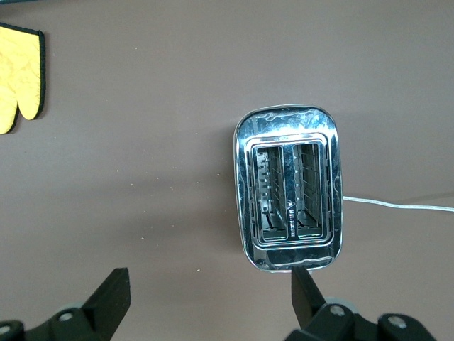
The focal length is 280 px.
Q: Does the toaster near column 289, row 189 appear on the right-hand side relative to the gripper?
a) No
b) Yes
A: b
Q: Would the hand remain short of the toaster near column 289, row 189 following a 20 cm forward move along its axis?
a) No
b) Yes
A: b
